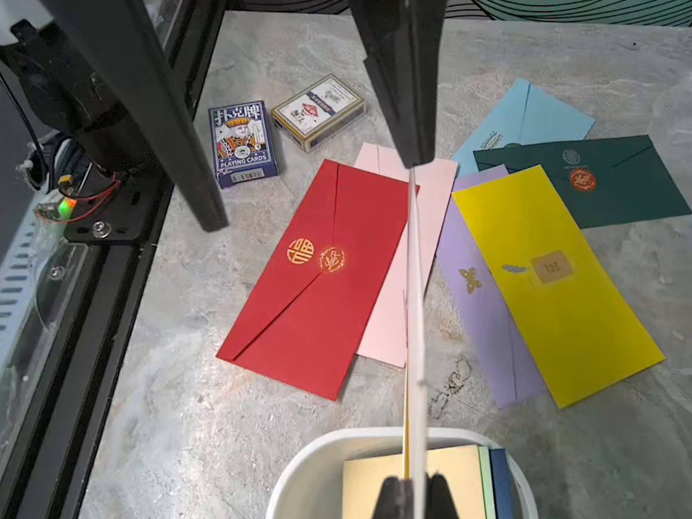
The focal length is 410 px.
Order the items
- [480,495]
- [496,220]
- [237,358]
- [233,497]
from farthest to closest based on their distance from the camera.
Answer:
[496,220]
[237,358]
[233,497]
[480,495]

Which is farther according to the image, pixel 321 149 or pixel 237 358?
pixel 321 149

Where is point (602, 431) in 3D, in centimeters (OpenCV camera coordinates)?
(20.8, 13.0, 30.8)

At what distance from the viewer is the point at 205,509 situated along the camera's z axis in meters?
0.32

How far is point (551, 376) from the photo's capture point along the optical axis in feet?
1.08

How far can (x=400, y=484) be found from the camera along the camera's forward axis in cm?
8.6

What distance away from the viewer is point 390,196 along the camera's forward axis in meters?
0.43

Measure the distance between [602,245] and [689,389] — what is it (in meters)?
0.14

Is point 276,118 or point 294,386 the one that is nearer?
point 294,386

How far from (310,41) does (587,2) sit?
42.6cm

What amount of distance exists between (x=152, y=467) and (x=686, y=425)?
1.389 feet

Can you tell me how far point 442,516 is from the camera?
0.250 ft

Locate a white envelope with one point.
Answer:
(416,278)

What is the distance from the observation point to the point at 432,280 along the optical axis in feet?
1.25

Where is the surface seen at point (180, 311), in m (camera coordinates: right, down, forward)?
(-0.142, 0.043, 0.394)

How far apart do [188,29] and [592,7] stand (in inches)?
23.03

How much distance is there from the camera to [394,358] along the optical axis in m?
0.35

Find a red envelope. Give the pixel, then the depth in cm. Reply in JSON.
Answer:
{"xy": [317, 278], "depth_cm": 39.4}

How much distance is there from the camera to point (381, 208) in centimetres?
42.3
